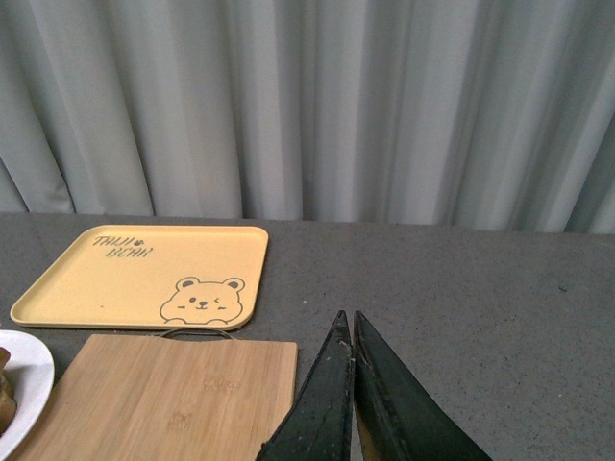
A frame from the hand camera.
the spot at (328, 411) depth - 66mm
depth excess of the spot at (378, 281) over the spot at (336, 343) - 458mm
the spot at (81, 82) behind the spot at (518, 335) (depth) - 88mm
the spot at (81, 82) to the spot at (378, 281) dist - 513mm
the spot at (528, 133) distance from viewpoint - 584mm
the spot at (328, 411) to the spot at (164, 49) straight line - 590mm
